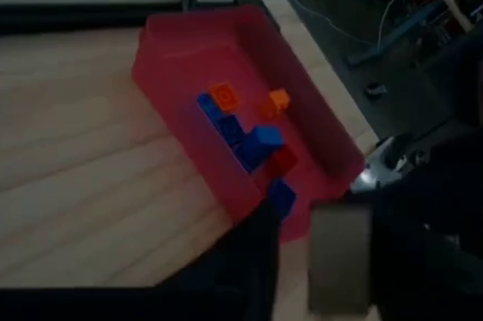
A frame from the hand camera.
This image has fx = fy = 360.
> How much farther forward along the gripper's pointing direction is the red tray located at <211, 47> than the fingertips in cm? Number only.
38.5
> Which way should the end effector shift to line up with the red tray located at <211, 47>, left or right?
left
